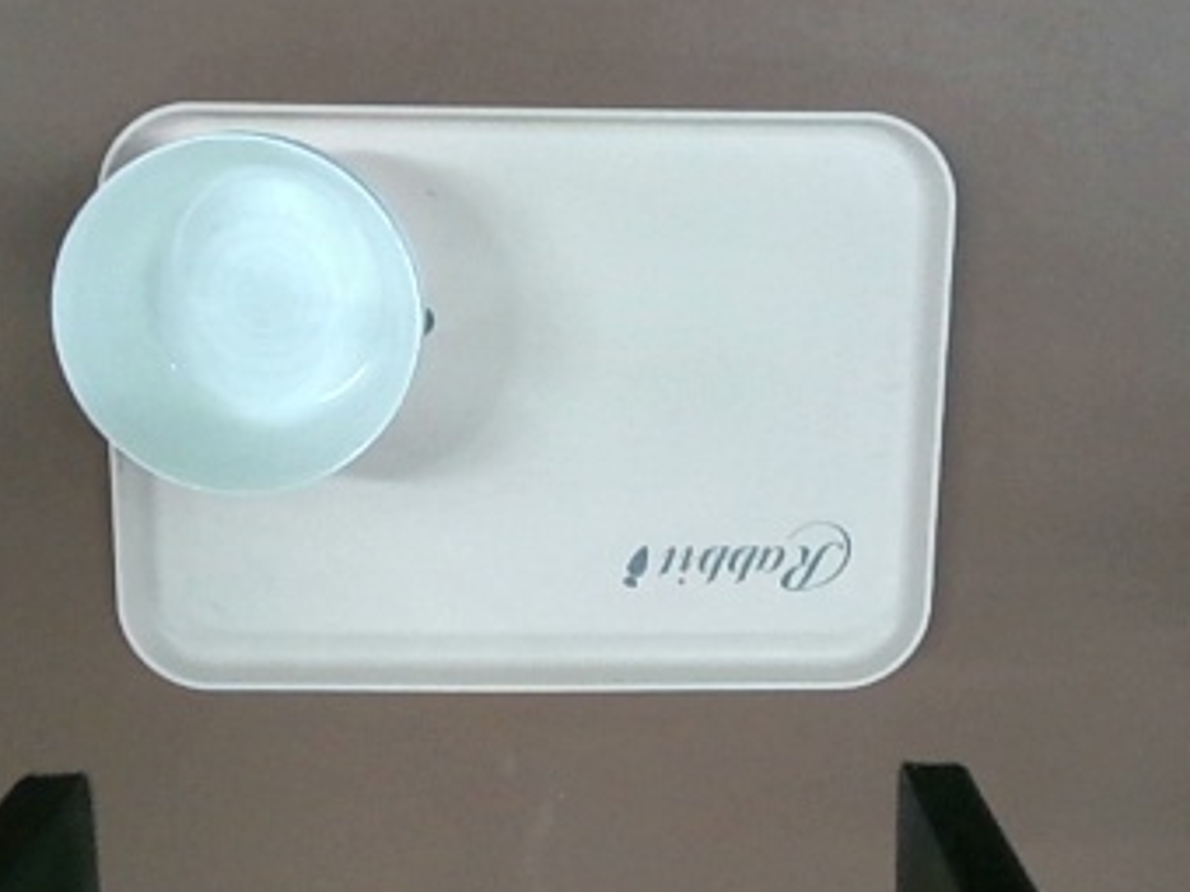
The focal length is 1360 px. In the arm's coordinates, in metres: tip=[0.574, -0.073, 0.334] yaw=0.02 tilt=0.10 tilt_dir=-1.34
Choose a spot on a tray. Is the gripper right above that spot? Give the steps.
Tray: pixel (652, 477)
Where the gripper would land: (540, 282)
Error right in the image ≈ 0.040 m
Error up in the image ≈ -0.076 m
Image right, in the arm's axes = (cos(yaw), sin(yaw)) = (cos(0.02), sin(0.02)) = (1.000, 0.020)
Image up, in the arm's axes = (-sin(yaw), cos(yaw)) = (-0.020, 1.000)
Move = error right × image right + error up × image up = 0.040 × (1.000, 0.020) + (-0.076) × (-0.020, 1.000) = (0.042, -0.075) m
Target = tip + move = (0.574, -0.073) + (0.042, -0.075) = (0.616, -0.148) m
Length of the move = √(0.042² + (-0.075)²) = 0.086 m
Lined up (within 0.02 m)? 0.086 ≥ 0.02, so no
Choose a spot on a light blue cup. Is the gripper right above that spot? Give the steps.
Light blue cup: pixel (239, 316)
Where the gripper would land: (540, 282)
Error right in the image ≈ -0.106 m
Error up in the image ≈ -0.007 m
Image right, in the arm's axes = (cos(yaw), sin(yaw)) = (cos(0.02), sin(0.02)) = (1.000, 0.020)
Image up, in the arm's axes = (-sin(yaw), cos(yaw)) = (-0.020, 1.000)
Move = error right × image right + error up × image up = -0.106 × (1.000, 0.020) + (-0.007) × (-0.020, 1.000) = (-0.106, -0.009) m
Target = tip + move = (0.574, -0.073) + (-0.106, -0.009) = (0.468, -0.082) m
Length of the move = √((-0.106)² + (-0.009)²) = 0.106 m
Lined up (within 0.02 m)? 0.106 ≥ 0.02, so no
